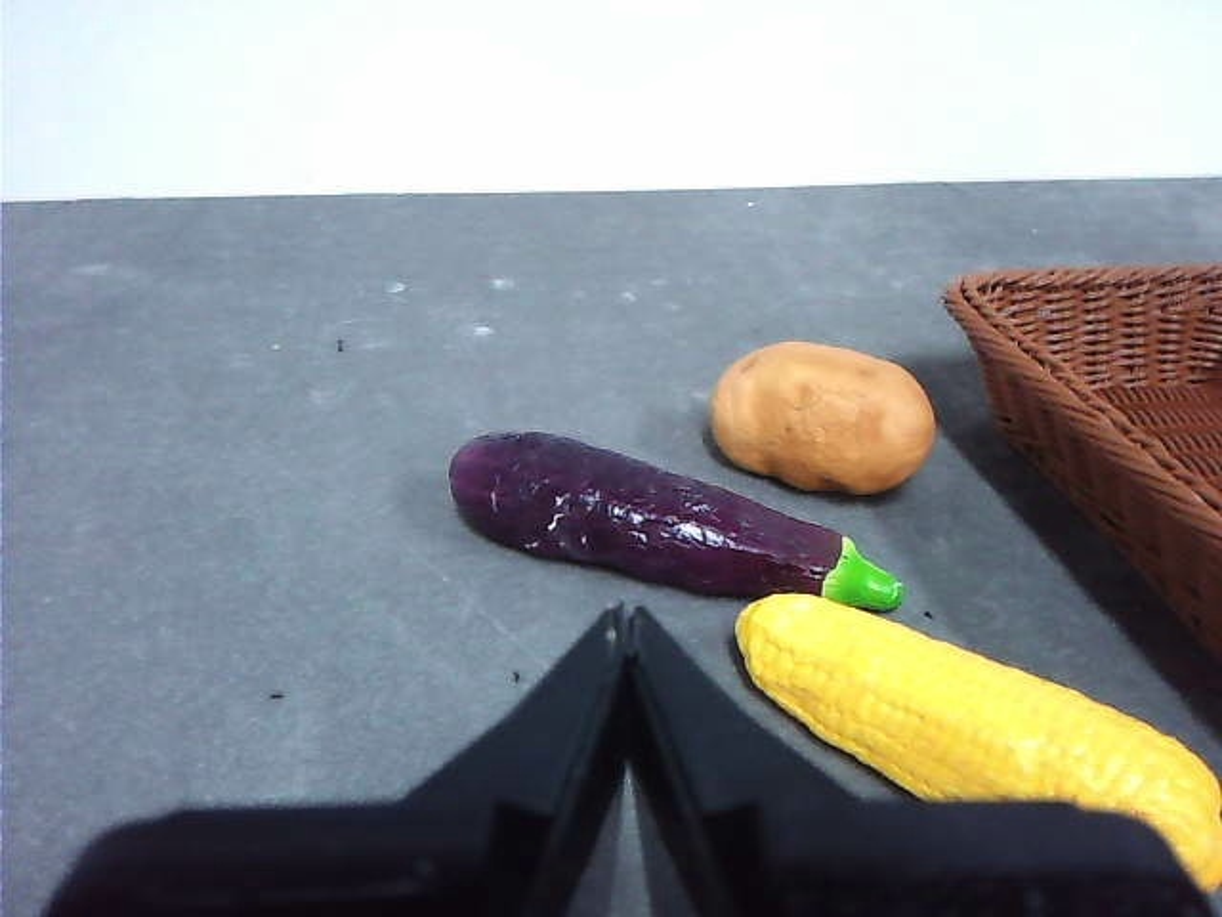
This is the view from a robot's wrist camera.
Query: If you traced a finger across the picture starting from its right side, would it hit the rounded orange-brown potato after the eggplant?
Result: no
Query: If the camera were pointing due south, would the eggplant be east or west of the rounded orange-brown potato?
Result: east
